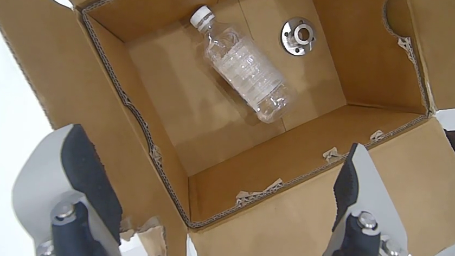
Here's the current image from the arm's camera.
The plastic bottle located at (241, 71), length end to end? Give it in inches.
7.1

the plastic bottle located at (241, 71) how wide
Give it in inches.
2.5

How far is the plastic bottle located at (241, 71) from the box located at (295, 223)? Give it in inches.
8.2

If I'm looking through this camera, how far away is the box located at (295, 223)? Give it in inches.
10.2

